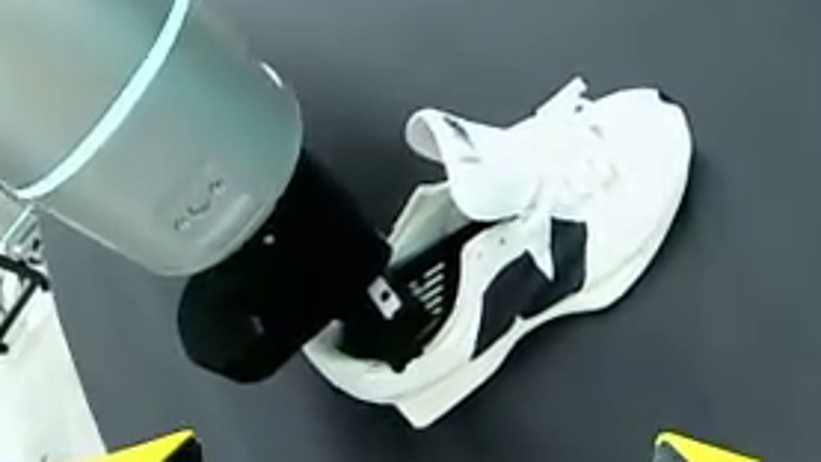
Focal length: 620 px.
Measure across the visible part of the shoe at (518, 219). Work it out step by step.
Actual size: about 24.2 cm
Opposite edges: (426, 424), (580, 84)
Apparent size = sqrt((580 - 426)^2 + (424 - 84)^2) = 373 px
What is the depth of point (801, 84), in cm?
41.1
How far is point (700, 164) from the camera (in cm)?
42.1
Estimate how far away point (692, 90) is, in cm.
44.5
